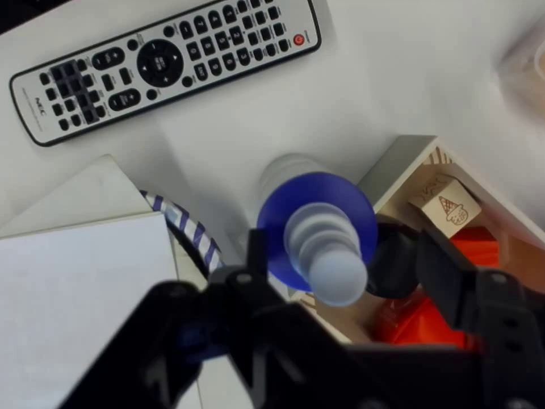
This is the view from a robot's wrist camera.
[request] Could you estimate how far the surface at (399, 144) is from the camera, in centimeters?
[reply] ~30.2 centimeters
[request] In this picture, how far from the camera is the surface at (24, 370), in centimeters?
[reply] ~28.4 centimeters
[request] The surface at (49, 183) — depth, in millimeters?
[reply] ~295 millimeters
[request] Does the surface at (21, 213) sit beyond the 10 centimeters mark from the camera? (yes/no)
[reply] yes
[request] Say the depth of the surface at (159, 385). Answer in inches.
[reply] ~3.5 inches
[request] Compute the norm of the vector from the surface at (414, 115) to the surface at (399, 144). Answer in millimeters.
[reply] ~27 millimeters
